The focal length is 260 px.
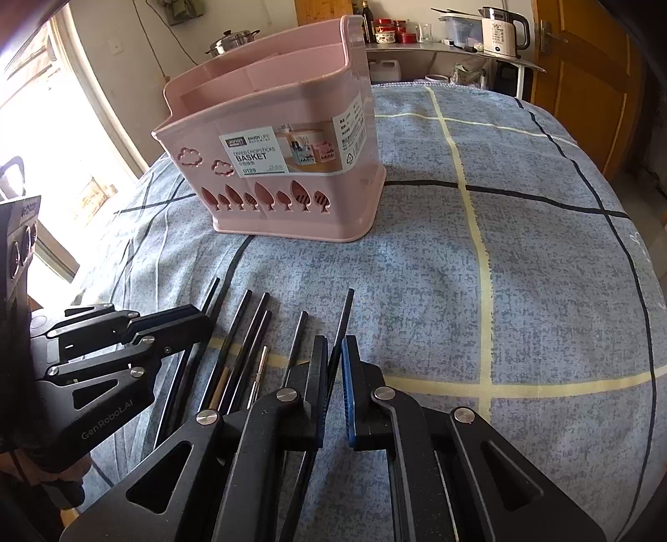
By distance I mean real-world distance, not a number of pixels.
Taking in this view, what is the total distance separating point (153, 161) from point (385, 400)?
1504mm

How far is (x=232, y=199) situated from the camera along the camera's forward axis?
0.593 feet

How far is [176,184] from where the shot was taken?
293mm

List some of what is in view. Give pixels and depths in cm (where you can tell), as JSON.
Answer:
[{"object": "tablecloth", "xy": [520, 271], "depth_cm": 12.8}, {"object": "bright window", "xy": [42, 146]}, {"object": "kettle", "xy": [500, 33]}]

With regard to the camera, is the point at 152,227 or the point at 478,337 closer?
the point at 478,337

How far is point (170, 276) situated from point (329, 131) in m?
0.18

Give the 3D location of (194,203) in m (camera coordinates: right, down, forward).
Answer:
(-0.150, -0.083, 0.243)

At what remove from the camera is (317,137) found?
0.11m

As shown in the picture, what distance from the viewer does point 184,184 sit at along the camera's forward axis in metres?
0.28

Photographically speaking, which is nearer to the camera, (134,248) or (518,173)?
(518,173)

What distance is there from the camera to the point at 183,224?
0.23m

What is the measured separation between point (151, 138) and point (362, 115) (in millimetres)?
1419

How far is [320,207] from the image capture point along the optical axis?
0.16 metres

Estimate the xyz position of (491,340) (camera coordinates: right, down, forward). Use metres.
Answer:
(0.084, 0.032, 0.114)

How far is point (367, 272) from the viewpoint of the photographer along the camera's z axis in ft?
0.50

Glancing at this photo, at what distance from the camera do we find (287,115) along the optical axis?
0.10m

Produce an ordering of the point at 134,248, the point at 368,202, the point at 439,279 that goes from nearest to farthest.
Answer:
the point at 439,279 < the point at 368,202 < the point at 134,248

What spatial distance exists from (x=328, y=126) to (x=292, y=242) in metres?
0.09
